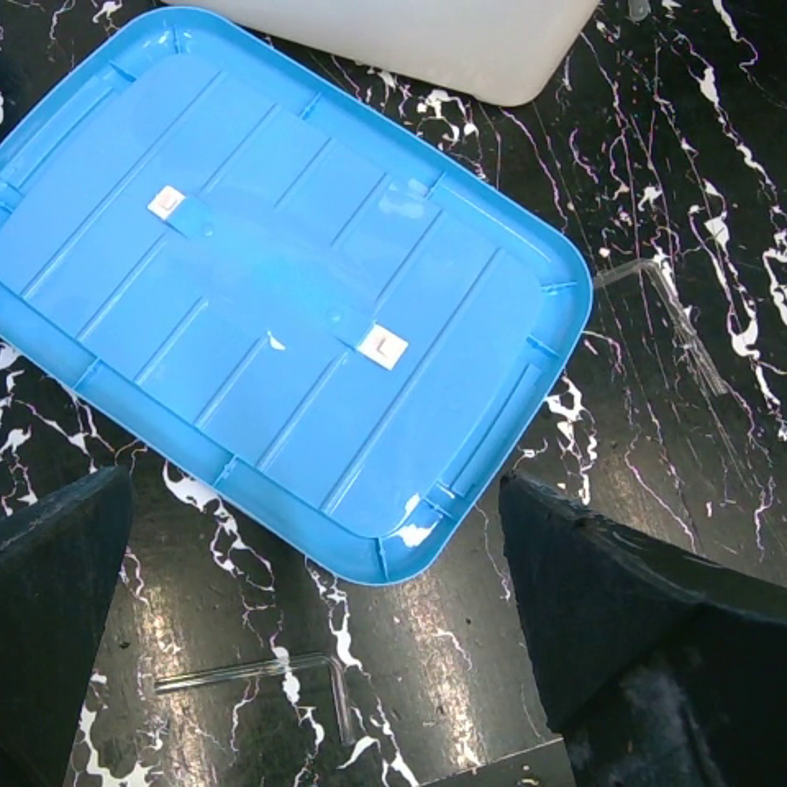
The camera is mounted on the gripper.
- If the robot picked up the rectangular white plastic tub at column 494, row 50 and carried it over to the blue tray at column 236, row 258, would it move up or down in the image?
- down
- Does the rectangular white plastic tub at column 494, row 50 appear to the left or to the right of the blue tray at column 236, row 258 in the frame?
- right
